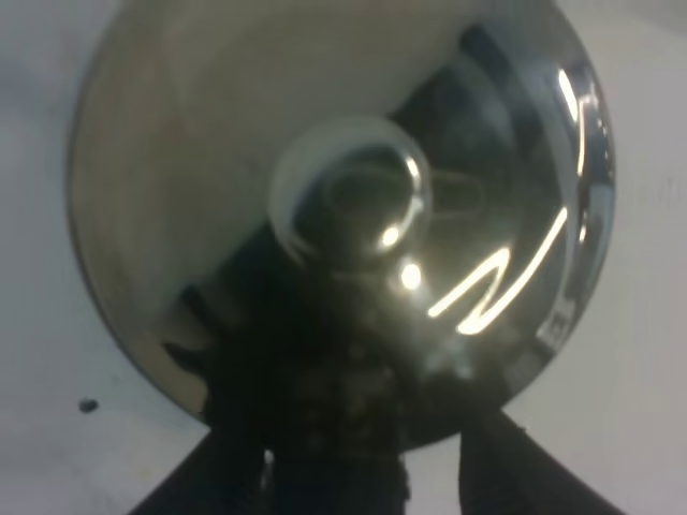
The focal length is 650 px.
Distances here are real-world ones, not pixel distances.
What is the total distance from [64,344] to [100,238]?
0.105 feet

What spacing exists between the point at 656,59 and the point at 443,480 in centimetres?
13.5

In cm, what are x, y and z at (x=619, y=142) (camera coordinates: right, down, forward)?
(8.0, -3.2, 18.9)

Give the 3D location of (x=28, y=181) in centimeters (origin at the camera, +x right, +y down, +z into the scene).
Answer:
(-8.6, -2.0, 18.1)

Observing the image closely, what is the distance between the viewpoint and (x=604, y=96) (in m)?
0.188

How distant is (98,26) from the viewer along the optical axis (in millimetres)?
180

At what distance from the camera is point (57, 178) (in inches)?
7.14

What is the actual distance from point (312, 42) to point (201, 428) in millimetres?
111

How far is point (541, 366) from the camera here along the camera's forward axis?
0.189 meters

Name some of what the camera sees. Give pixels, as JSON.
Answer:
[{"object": "shiny teapot", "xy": [344, 205]}]

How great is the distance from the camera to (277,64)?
0.568 feet

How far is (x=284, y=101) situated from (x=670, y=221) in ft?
0.380

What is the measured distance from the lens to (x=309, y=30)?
0.174 metres

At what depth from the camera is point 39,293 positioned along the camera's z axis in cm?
18.3

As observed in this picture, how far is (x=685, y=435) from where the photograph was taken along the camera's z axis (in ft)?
0.635
